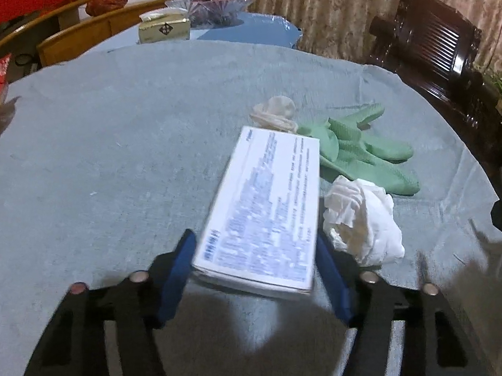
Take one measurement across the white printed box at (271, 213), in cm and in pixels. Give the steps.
Real span ≈ 5.4 cm
Opposite edges: (211, 203), (317, 221)
Apparent span = √((317 - 211)² + (221 - 203)²) = 108 px
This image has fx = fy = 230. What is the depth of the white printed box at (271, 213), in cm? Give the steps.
Distance from the camera = focal length × real span / apparent span = 230 × 5.4 / 108 = 11.5 cm
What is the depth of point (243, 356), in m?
0.091
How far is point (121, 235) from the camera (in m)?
0.129
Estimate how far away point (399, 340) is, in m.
0.092
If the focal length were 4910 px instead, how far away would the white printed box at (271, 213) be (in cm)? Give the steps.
Distance from the camera = focal length × real span / apparent span = 4910 × 5.4 / 108 = 245.5 cm
